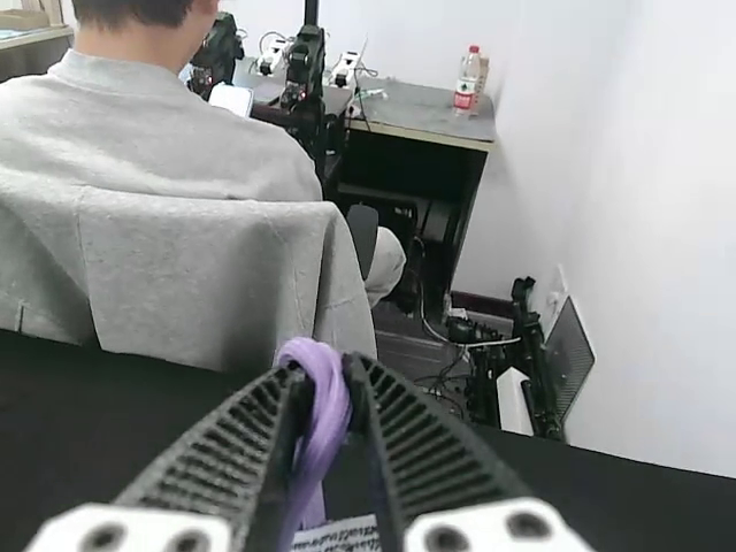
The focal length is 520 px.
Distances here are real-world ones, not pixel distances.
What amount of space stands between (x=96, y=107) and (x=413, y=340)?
5.551 feet

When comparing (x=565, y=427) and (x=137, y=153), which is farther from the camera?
(x=565, y=427)

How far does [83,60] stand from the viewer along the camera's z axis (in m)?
0.56

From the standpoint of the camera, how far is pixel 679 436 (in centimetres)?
97.7

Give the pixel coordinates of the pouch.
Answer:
(319, 426)

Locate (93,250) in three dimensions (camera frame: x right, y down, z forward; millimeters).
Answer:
(-277, -21, 542)

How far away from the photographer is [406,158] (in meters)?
2.00

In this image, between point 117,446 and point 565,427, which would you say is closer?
point 117,446

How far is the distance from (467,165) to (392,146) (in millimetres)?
296

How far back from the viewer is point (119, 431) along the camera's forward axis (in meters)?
0.50

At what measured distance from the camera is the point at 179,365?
585 mm

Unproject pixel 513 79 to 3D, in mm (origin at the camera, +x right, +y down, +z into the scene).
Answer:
(565, -703, 1921)

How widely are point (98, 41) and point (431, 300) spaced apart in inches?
75.11

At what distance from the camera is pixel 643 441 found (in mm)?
1110

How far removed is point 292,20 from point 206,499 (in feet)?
6.94

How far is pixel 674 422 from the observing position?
1.00m

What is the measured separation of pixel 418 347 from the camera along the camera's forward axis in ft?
6.82
